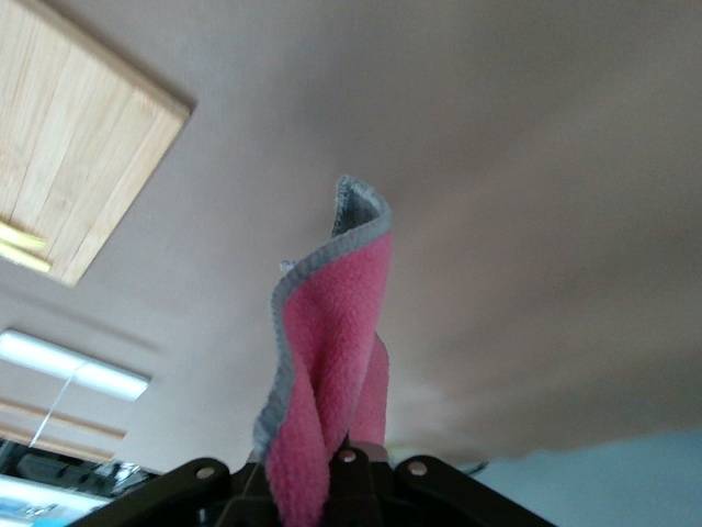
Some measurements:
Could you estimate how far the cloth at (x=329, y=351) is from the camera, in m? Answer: about 0.126 meters
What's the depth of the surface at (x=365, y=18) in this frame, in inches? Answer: about 10.8 inches
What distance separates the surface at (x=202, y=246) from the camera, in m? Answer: about 0.467 meters
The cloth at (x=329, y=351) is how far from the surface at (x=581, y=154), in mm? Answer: about 303 millimeters
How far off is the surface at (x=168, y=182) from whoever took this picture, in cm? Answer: about 40.1 centimeters
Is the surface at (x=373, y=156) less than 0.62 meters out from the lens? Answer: yes
